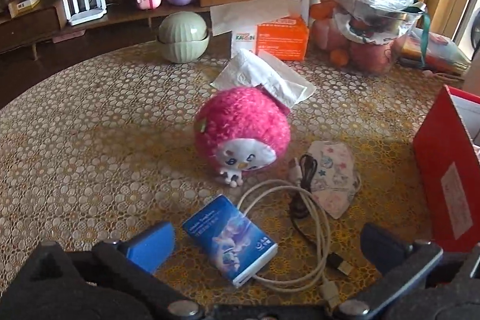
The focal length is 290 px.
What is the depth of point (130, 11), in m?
1.374
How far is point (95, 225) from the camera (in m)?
0.266
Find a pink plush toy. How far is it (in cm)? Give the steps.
Pixel: (243, 133)
Endpoints: (204, 159), (279, 101)
Span in pixels = √((279 − 204)² + (159 − 101)²) = 95 px
Physical span ≈ 9.7 cm
Depth = focal length × physical span / span in pixels = 290 × 9.7 / 95 = 29.6 cm
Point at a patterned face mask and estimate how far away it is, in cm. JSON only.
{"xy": [334, 179], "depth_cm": 33.2}
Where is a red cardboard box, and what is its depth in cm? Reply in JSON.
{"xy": [454, 187], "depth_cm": 26.9}
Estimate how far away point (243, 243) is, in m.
0.241
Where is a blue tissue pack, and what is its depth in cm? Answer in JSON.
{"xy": [229, 240], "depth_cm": 24.3}
